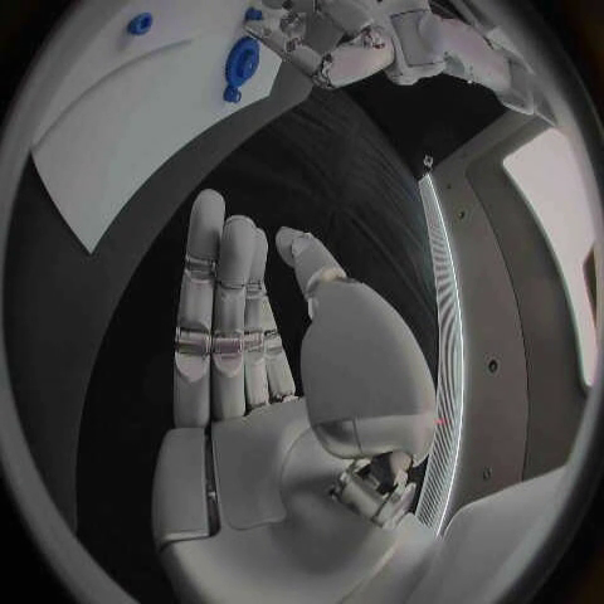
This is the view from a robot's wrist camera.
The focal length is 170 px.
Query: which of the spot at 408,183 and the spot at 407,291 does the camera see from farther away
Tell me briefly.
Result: Probably the spot at 408,183.
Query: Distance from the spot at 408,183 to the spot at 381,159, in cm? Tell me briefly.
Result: Somewhere around 66.3 centimeters.
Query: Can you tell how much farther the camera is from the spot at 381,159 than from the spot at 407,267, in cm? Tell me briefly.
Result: It's 36.2 centimeters farther away.
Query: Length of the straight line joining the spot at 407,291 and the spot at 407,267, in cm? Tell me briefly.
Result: Somewhere around 18.7 centimeters.
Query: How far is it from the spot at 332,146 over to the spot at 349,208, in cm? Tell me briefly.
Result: Best guess: 48.3 centimeters.
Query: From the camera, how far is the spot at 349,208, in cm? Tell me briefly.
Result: Estimated at 92.5 centimeters.
